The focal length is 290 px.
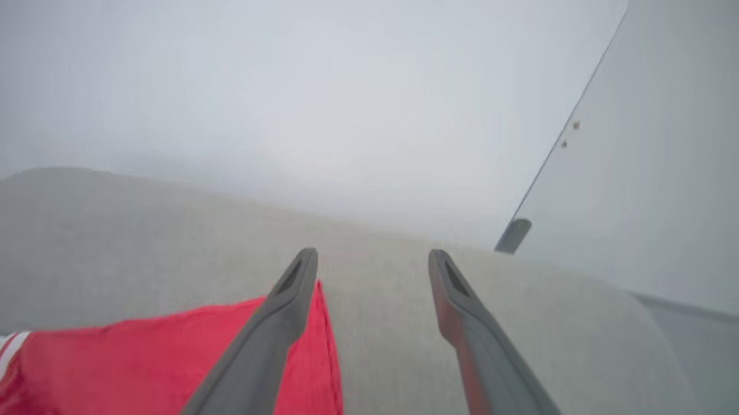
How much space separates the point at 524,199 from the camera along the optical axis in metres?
0.513

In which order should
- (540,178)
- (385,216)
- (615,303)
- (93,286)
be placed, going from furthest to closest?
(385,216) > (540,178) > (615,303) > (93,286)

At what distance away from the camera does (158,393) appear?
9.38 inches

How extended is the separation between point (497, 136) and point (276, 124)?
38.7 centimetres

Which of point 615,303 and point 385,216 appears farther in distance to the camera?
point 385,216

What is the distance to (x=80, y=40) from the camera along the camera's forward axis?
1.612ft

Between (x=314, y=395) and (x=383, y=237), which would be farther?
(x=383, y=237)

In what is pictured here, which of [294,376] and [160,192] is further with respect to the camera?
[160,192]

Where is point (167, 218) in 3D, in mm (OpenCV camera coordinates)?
(-292, 17, 412)

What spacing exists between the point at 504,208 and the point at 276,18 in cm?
49.7

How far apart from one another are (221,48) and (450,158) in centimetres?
42.5

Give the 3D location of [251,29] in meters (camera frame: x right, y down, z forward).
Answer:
(-0.181, -0.276, 0.436)

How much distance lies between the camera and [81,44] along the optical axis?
492mm

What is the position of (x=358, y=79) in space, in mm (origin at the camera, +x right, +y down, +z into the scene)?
(-16, -202, 452)

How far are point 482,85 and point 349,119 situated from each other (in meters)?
0.217

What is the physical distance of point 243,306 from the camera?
1.003ft

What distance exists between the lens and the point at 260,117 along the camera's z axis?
53.0 cm

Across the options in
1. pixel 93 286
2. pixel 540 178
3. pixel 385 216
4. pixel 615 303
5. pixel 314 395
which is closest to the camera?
pixel 314 395

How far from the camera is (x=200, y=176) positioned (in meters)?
0.649

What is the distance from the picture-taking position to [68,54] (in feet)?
1.624

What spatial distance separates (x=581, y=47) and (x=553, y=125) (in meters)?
0.109

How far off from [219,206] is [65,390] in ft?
0.886

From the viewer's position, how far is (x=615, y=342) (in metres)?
0.337
